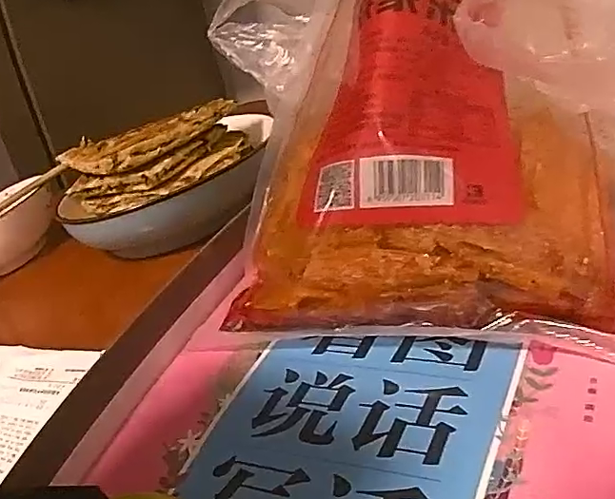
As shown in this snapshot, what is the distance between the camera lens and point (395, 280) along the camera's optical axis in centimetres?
23.5

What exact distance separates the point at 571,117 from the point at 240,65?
0.850ft

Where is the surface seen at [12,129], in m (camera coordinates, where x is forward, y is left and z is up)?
(0.880, 0.492, 0.227)

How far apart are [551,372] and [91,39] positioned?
1062 millimetres

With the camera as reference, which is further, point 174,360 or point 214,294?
point 214,294

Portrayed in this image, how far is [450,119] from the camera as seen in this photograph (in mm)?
239

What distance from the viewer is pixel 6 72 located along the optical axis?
0.857m

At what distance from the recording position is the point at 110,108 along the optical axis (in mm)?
1081

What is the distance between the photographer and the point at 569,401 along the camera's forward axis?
0.191m

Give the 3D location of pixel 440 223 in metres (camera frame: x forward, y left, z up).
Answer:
(0.225, -0.051, 0.011)

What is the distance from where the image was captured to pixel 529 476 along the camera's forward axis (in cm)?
16.7

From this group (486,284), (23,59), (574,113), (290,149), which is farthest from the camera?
(23,59)

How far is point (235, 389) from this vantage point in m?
0.247

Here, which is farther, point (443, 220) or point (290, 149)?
point (290, 149)

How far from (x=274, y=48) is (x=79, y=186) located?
18.5 centimetres

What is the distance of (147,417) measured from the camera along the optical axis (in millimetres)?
248

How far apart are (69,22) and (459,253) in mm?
996

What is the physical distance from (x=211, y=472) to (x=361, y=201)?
12.2 cm

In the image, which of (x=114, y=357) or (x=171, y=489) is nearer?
(x=171, y=489)

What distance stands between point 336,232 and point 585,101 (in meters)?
0.114

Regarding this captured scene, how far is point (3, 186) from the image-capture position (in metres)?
0.919

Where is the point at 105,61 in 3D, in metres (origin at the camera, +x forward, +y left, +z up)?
(1.058, 0.399, 0.383)

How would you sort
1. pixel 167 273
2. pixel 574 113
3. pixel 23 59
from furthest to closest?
1. pixel 23 59
2. pixel 167 273
3. pixel 574 113
